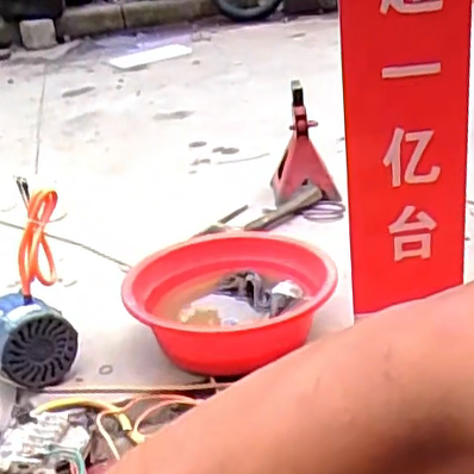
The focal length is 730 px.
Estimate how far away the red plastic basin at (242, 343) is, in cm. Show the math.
Endpoints: (121, 285), (337, 284)
Real size: about 39.3 cm
Apparent size = sqrt((337 - 121)^2 + (285 - 284)^2) = 216 px
Depth = focal length * real size / apparent size = 730 * 39.3 / 216 = 132.8 cm
